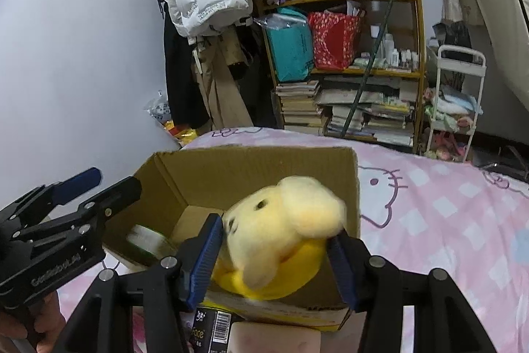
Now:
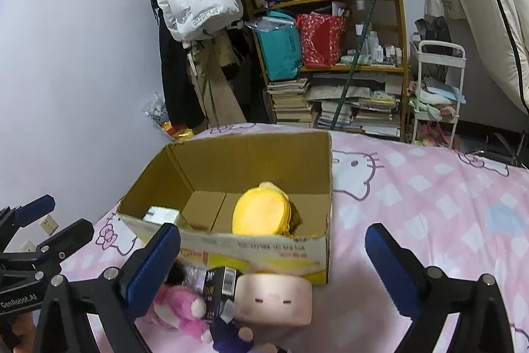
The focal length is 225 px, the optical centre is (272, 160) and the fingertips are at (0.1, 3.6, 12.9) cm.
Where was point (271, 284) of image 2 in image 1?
[273, 339]
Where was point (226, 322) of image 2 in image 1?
out of view
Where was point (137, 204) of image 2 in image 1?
[121, 219]
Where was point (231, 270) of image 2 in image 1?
[225, 314]
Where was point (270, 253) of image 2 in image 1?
[273, 311]
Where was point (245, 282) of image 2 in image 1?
[241, 334]
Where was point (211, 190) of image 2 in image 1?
[208, 206]
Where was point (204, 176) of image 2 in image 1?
[200, 189]
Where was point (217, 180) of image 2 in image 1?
[215, 196]
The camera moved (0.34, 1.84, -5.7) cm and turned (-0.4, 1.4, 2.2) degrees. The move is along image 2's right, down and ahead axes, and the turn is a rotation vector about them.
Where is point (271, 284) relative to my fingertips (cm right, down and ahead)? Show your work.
In image 1: (273, 339)
Lens distortion: too large to triangulate
Depth ≈ 19.2 cm
Right of the camera ≈ -0.1 cm
Down from the camera ≈ 11.8 cm
From the fingertips = (right, down, depth) - fingertips = (-0.1, 11.8, 19.2) - (0.1, 3.6, 12.9) = (-0.2, 8.2, 6.3) cm
Between the fingers? no
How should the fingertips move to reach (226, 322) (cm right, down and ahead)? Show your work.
In image 1: out of view, so can't triangulate
Depth ≈ 16.5 cm
Right of the camera ≈ -4.2 cm
Down from the camera ≈ 14.9 cm
From the fingertips = (right, down, depth) - fingertips = (-4.2, 14.9, 16.5) - (0.1, 3.6, 12.9) = (-4.3, 11.3, 3.6) cm
Between the fingers? no
